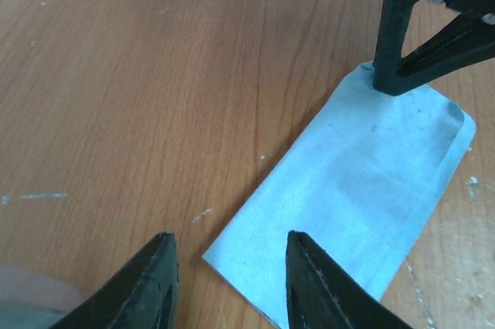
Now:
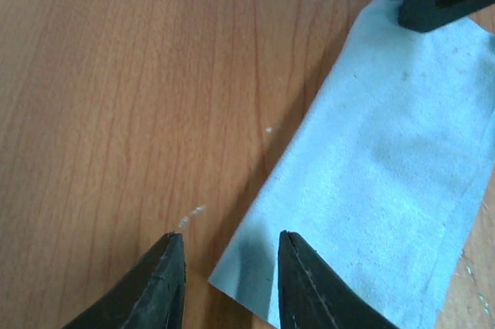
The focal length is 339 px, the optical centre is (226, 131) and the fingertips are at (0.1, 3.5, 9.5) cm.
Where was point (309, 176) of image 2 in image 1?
[285, 194]
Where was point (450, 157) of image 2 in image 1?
[399, 193]
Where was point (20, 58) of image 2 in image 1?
[93, 102]
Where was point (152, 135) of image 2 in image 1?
[178, 158]
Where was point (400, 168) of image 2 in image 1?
[358, 197]
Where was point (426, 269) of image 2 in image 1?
[368, 274]
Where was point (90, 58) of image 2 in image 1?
[139, 103]
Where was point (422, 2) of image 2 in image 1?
[384, 72]
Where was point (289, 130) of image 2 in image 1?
[276, 159]
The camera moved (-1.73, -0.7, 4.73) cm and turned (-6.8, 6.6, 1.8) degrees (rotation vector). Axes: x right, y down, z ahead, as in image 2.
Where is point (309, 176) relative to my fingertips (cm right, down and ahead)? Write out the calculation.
In image 1: (285, 194)
Lens distortion: small
Corrected for the turn = (285, 194) rotated by (6.8, -6.6, -1.8) degrees = (246, 151)
Disparity in x = 246 - 309 = -63 px
Pixels from centre = 246 - 226 = 20 px
Depth = (focal length * move right - pixels from centre * move ahead) / disparity = (339 * (-1.73) - 20 * 4.73) / (-63) = (-586.47 - 94.6) / (-63) = -681.07 / (-63) = 10.8 cm
Right of the camera = (x - centre x) * depth / focal length = (309 - 226) * 10.8 / 339 = 2.6 cm
Down from the camera = (y - centre y) * depth / focal length = (176 - 131) * 10.8 / 339 = 1.4 cm
Offset = (right, down, depth) - fingertips = (2.6, 1.4, 10.8) - (0.1, 3.5, 9.5) = (2.5, -2.1, 1.3) cm
Is that point where the fingertips would close? no
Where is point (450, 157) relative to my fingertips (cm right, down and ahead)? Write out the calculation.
In image 1: (399, 193)
Lens distortion: small
Corrected for the turn = (399, 193) rotated by (6.8, -6.6, -1.8) degrees = (352, 146)
Disparity in x = 352 - 450 = -98 px
Pixels from centre = 352 - 226 = 126 px
Depth = (focal length * move right - pixels from centre * move ahead) / disparity = (339 * (-1.73) - 126 * 4.73) / (-98) = (-586.47 - 595.98) / (-98) = -1182.45 / (-98) = 12.1 cm
Right of the camera = (x - centre x) * depth / focal length = (450 - 226) * 12.1 / 339 = 8.0 cm
Down from the camera = (y - centre y) * depth / focal length = (157 - 131) * 12.1 / 339 = 0.9 cm
Offset = (right, down, depth) - fingertips = (8.0, 0.9, 12.1) - (0.1, 3.5, 9.5) = (7.9, -2.6, 2.6) cm
Is that point where the fingertips would close? no
